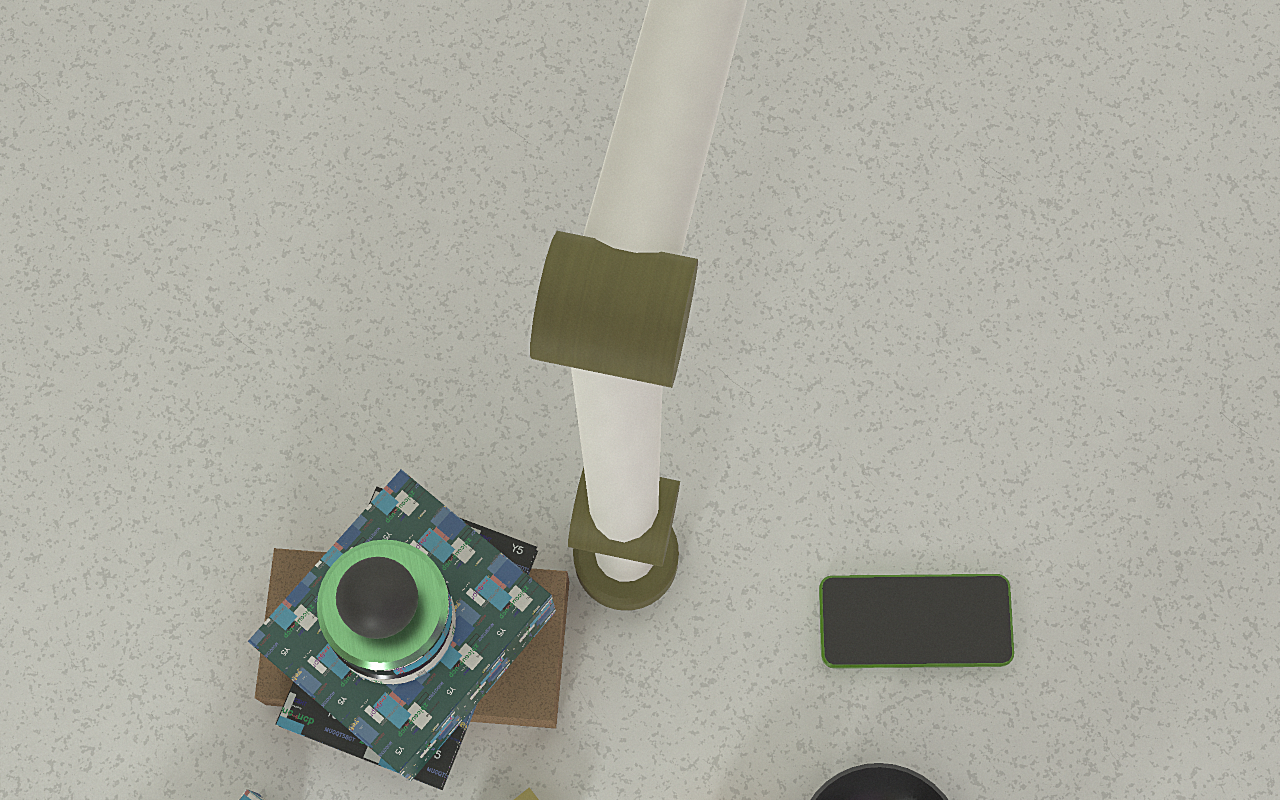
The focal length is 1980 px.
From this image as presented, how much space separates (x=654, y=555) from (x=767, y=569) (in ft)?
0.663

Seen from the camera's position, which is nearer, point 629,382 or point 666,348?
point 666,348

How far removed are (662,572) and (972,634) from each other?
23.5 cm

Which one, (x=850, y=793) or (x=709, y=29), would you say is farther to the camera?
(x=850, y=793)

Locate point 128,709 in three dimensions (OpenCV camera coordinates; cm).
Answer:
(-37.8, 22.9, 146.6)

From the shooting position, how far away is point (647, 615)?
1.484 meters

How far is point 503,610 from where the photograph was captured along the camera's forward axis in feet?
4.421

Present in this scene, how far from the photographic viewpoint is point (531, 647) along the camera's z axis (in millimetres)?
1431

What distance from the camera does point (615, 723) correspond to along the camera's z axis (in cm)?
146.3

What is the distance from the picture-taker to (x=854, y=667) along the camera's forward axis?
146.7 centimetres

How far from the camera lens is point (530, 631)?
1384mm

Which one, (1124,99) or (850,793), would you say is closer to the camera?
(850,793)

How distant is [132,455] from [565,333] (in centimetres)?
74.1

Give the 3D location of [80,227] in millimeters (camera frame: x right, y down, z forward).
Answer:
(-441, -136, 1565)

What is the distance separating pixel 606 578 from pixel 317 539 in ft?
0.737

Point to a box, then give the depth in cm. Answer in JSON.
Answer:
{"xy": [472, 655], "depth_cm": 134.0}

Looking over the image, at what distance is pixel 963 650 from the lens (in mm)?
1469

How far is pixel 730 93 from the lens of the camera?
1.595 metres

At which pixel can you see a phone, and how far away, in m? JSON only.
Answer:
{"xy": [916, 621], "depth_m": 1.474}
